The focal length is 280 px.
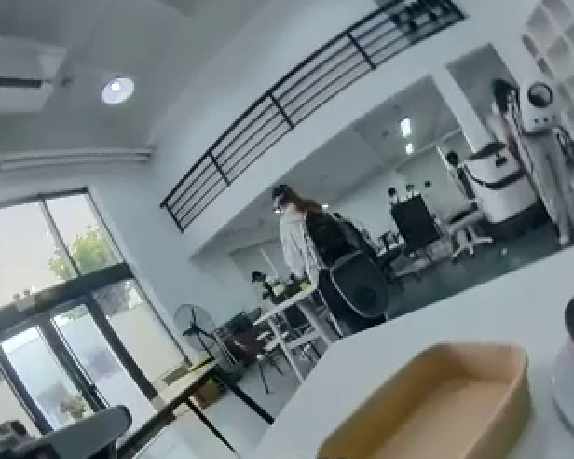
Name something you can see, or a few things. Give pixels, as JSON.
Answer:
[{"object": "empty tan rectangular container", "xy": [435, 411]}]

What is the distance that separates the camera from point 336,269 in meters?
1.78

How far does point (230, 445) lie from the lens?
168.9 centimetres

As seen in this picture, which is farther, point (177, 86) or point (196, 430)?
point (177, 86)

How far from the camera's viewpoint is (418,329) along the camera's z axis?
0.39m

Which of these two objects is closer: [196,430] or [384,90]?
[196,430]

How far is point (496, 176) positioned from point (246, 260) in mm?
5342

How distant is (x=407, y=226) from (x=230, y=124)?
335.7 cm

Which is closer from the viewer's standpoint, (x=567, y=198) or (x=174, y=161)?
(x=567, y=198)

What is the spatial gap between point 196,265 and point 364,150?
3871mm

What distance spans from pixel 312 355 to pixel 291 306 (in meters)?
0.64

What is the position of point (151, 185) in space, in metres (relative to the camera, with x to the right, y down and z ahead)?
(-2.706, -0.970, 5.783)

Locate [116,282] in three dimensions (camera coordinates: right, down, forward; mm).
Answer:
(-2786, 708, 4329)

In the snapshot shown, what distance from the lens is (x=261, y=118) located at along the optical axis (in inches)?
185.77

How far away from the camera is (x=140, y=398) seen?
11.456 feet

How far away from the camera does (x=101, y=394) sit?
3156 mm

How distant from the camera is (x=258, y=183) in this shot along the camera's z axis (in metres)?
4.74

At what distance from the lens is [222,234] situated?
5526 mm
